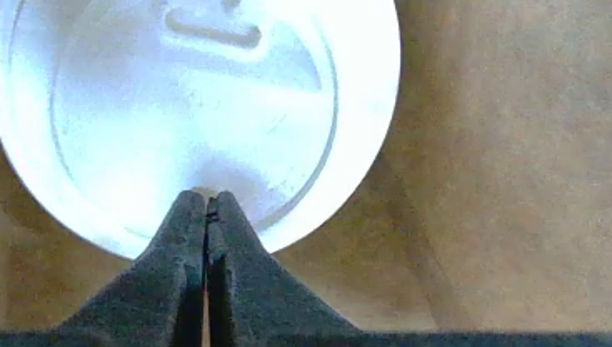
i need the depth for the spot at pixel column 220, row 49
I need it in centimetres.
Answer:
15.9cm
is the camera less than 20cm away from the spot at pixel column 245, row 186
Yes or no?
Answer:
yes
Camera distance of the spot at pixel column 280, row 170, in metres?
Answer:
0.165m
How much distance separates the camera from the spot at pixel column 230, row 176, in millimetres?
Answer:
164mm
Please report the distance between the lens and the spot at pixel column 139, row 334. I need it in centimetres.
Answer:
7.8cm
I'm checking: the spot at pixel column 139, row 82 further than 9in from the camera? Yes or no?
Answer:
no
